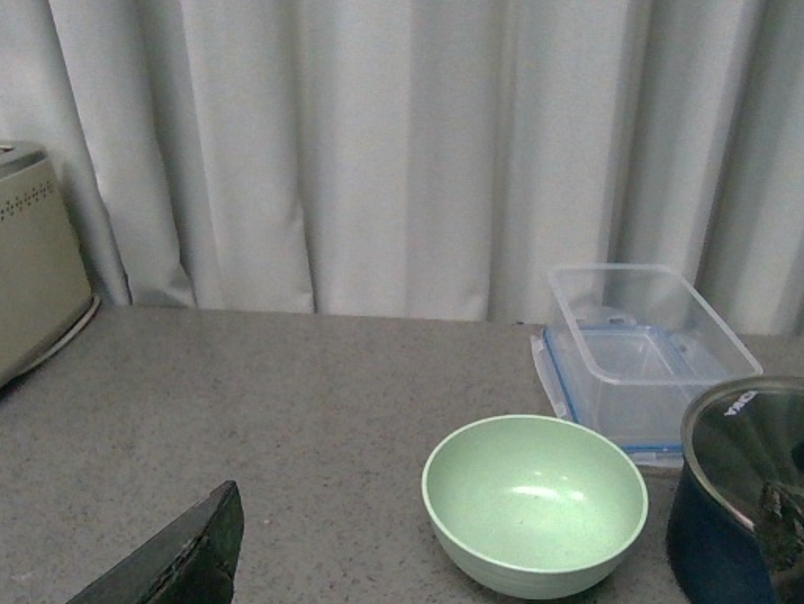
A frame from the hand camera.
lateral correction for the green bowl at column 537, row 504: right
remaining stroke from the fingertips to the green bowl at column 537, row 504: 0.246 m
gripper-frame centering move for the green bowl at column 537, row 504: right by 0.061 m, then down by 0.234 m
